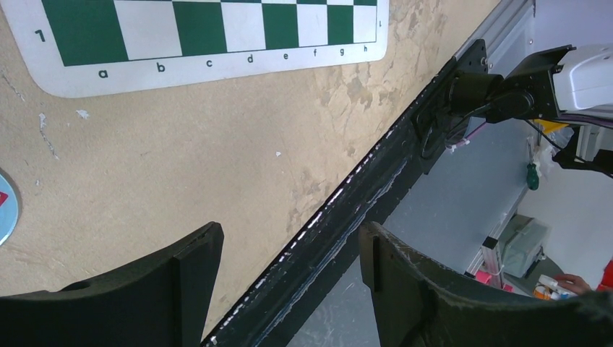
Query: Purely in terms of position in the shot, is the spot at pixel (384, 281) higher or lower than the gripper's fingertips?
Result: lower
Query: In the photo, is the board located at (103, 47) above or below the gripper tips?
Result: above
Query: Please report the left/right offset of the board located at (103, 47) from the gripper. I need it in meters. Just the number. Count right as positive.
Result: -0.13
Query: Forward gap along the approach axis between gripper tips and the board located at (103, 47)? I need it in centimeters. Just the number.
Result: 12
